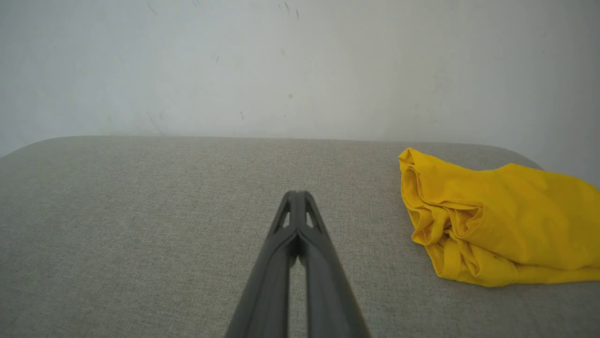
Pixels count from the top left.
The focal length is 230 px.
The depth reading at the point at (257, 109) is 545mm.
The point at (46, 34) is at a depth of 519mm.
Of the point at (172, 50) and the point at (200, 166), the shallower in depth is the point at (200, 166).
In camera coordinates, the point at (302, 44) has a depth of 448mm.
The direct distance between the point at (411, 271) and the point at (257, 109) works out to 458mm.
